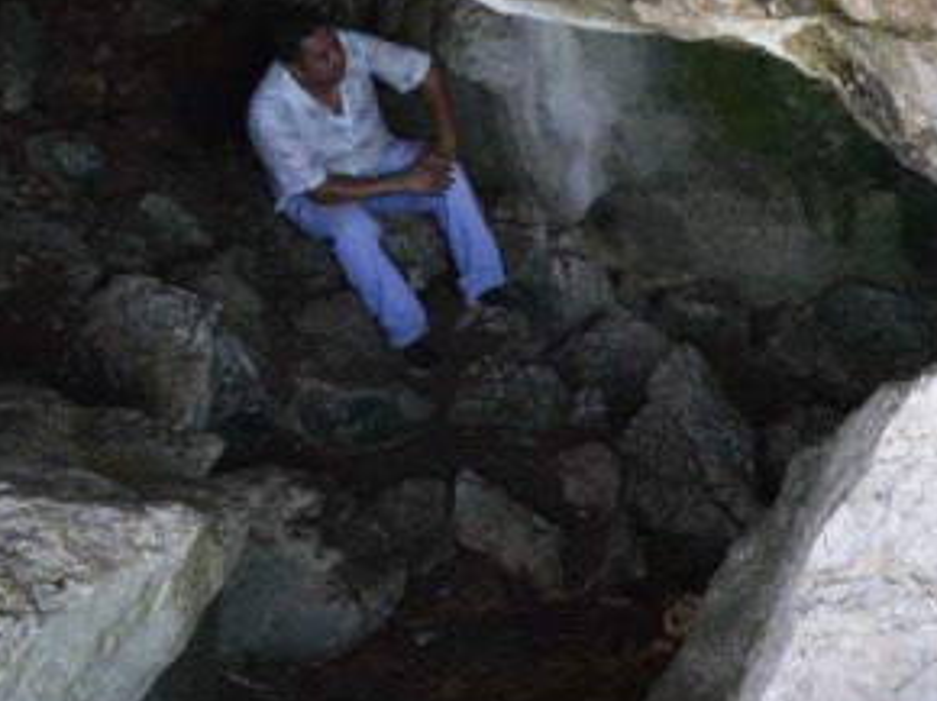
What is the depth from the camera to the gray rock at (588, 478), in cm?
800.8
